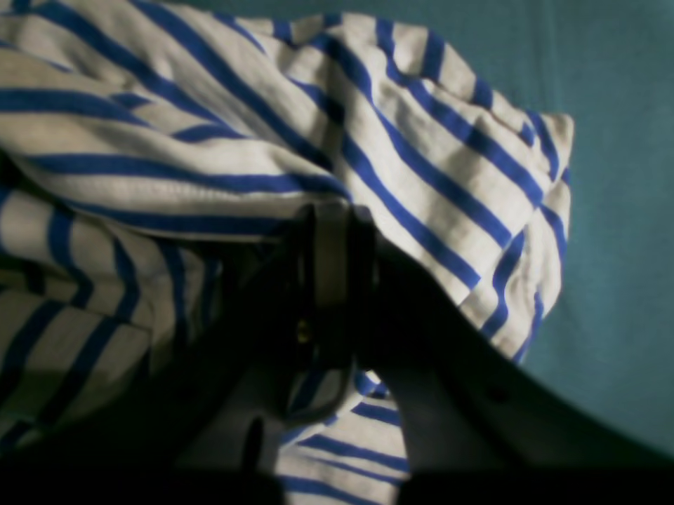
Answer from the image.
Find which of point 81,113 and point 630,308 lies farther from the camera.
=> point 630,308
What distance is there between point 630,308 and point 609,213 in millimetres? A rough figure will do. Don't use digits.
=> fifty millimetres
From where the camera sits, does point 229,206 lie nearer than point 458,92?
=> yes
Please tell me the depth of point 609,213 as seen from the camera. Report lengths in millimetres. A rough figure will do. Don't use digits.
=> one hundred seventy millimetres
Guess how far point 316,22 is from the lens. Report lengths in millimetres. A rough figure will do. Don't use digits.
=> one hundred thirty-two millimetres
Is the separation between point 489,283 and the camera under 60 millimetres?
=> no
